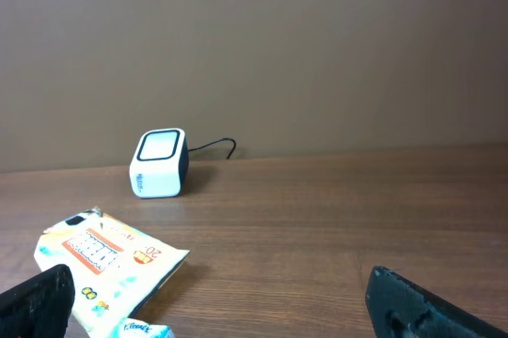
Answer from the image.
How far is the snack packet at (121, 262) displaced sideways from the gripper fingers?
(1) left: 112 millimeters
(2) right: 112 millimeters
1
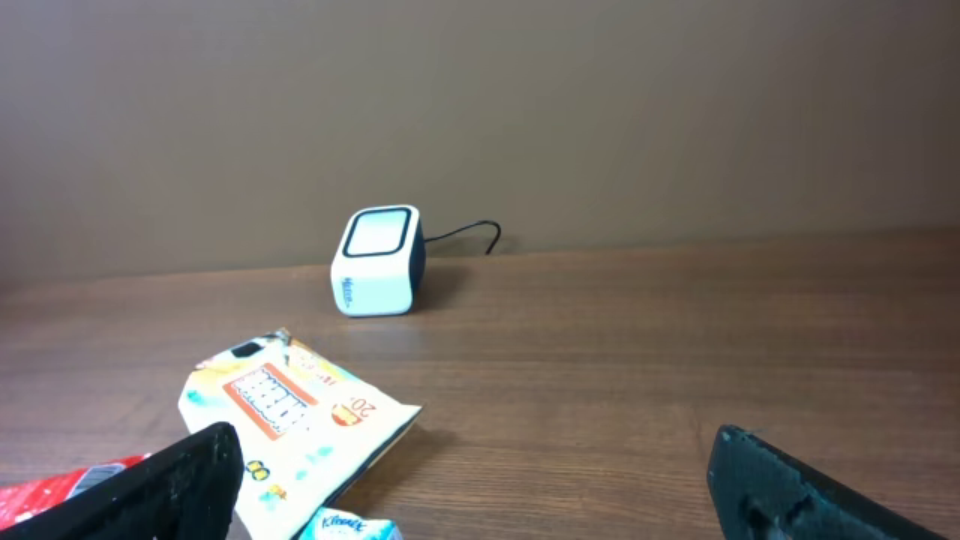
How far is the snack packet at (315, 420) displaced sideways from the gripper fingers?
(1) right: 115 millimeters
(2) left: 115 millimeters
2
